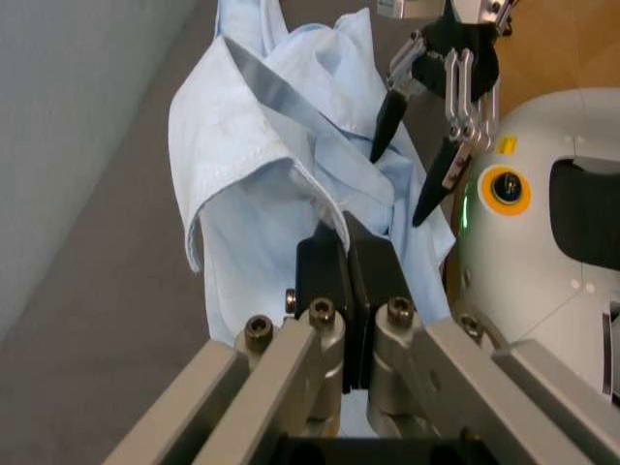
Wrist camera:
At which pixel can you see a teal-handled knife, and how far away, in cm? no teal-handled knife visible
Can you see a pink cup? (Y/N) N
Give the pixel coordinates of the blue shirt. <262, 144>
I need the depth offset of point <83, 275> relative to point <411, 328>, please. (in cm) 35.1
Given point <609, 58> and point <288, 359>, return the one closer to the camera. point <288, 359>
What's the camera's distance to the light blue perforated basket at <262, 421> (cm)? not found
